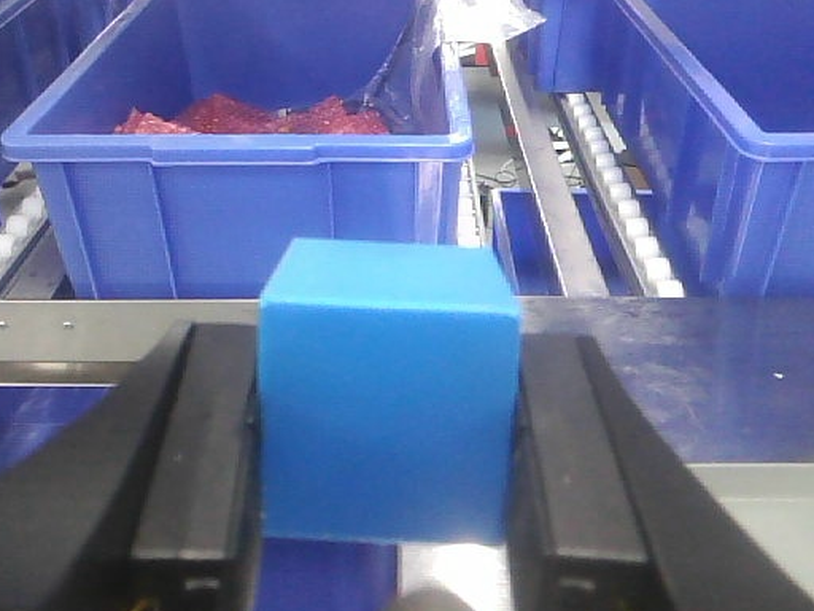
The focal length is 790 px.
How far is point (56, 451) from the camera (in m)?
0.084
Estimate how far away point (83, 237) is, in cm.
61.6
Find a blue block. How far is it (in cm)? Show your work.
Location: (385, 427)
Opposite edges: (380, 543), (393, 244)
Apparent span = sqrt((393 - 380)**2 + (543 - 244)**2) = 299 px
Actual span ~ 4.3 cm
Depth = focal length * actual span / apparent span = 790 * 4.3 / 299 = 11.4 cm
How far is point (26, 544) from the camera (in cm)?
6.6
